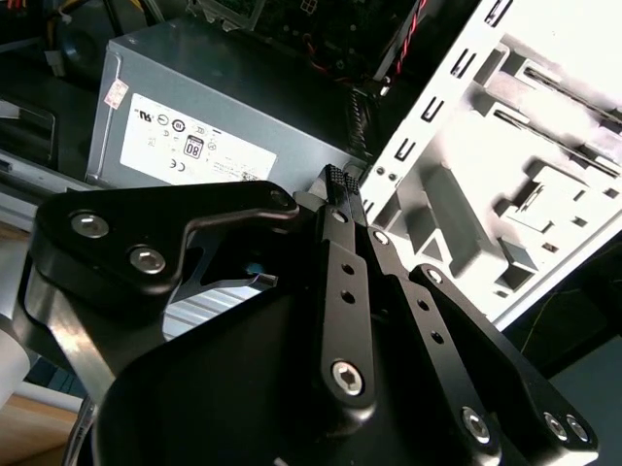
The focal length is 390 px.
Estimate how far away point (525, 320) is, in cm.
165.3
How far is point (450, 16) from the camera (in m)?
0.164
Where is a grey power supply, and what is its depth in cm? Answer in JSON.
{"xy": [201, 104], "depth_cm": 19.2}
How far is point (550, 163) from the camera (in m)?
0.363
